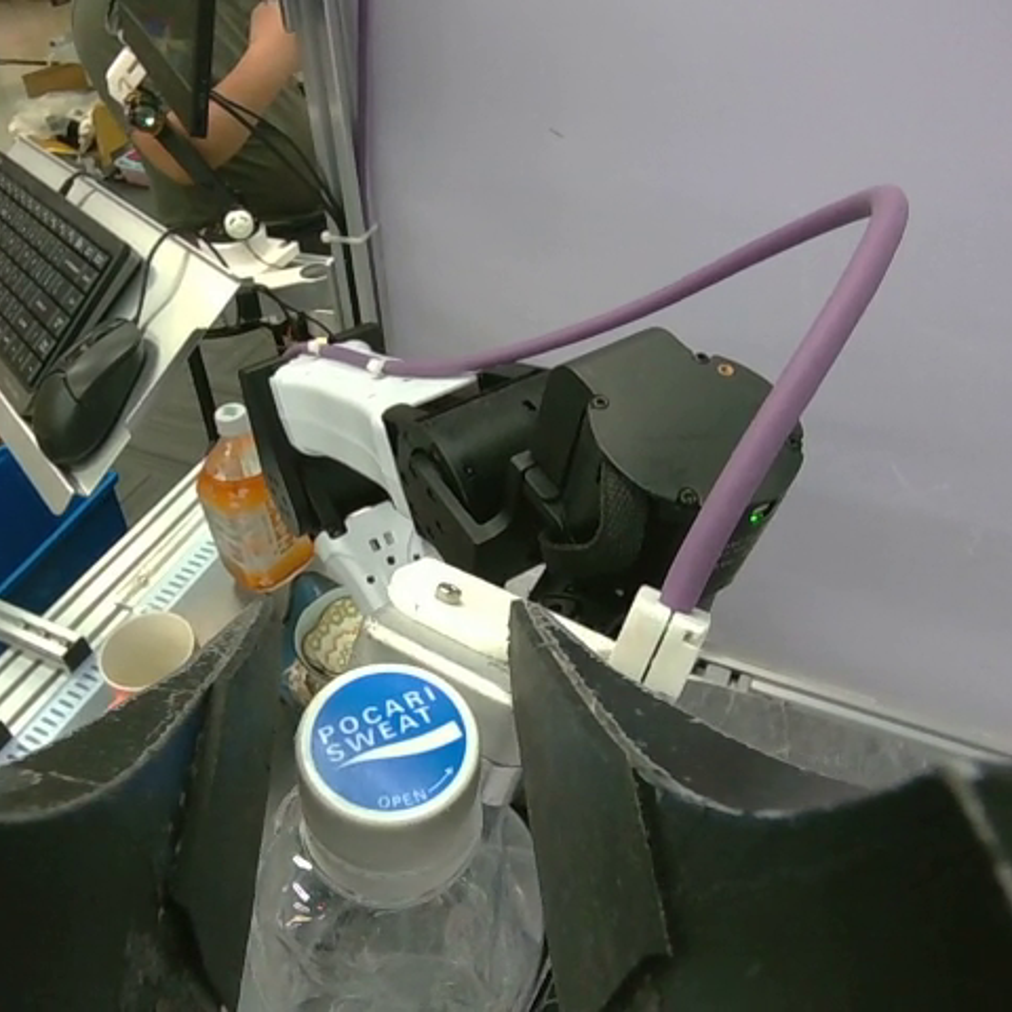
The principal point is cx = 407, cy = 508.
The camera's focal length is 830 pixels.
Along the camera axes (x forward, y right, z up), how far is the bottle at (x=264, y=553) from the camera in each direction? Give signed values in centimetres.
[82.5, -14.3, -4.6]
